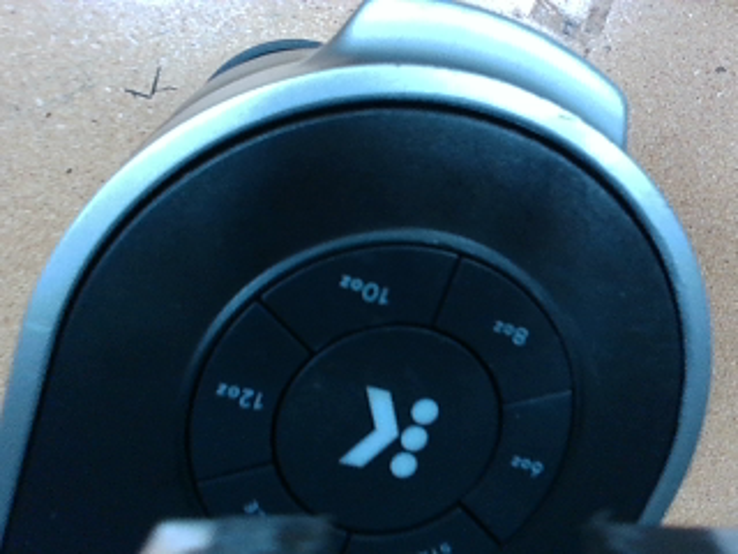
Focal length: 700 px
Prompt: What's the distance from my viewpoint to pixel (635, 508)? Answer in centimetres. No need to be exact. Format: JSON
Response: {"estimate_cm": 14}

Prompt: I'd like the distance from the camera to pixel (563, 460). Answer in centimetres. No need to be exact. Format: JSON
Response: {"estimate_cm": 13}

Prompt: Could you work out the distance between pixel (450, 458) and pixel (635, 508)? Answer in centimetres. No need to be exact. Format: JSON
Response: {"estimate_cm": 4}

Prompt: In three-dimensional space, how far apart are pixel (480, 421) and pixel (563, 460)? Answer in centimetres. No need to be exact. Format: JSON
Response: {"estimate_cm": 2}

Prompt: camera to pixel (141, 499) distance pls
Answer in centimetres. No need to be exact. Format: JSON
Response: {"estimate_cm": 12}

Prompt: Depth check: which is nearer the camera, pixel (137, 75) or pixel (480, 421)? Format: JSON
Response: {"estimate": "pixel (480, 421)"}

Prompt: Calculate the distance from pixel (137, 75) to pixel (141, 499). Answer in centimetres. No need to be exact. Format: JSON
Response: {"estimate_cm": 32}

